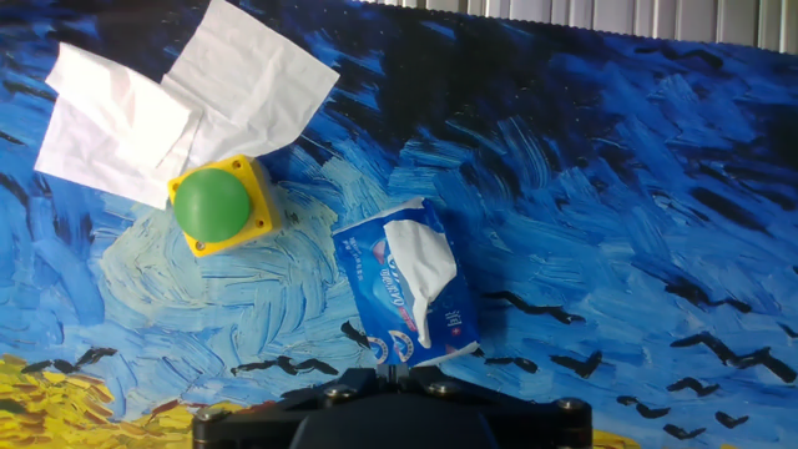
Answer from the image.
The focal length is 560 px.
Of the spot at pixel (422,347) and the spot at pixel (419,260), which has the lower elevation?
The spot at pixel (422,347).
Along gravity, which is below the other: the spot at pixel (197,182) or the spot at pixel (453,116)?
The spot at pixel (453,116).
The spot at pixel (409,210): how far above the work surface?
About 3 centimeters.
